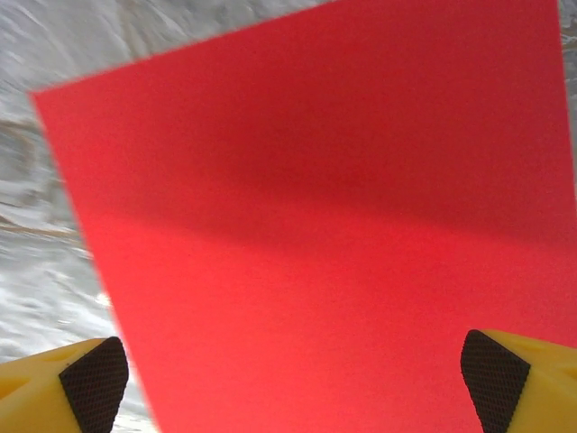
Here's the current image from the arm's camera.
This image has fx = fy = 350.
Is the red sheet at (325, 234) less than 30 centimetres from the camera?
Yes.
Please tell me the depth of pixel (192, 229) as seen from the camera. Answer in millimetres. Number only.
140
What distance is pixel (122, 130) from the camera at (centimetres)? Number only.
13.3
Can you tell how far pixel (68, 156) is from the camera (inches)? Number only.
5.4
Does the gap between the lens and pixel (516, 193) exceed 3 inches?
Yes.
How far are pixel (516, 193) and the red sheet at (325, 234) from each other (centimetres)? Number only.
7.2
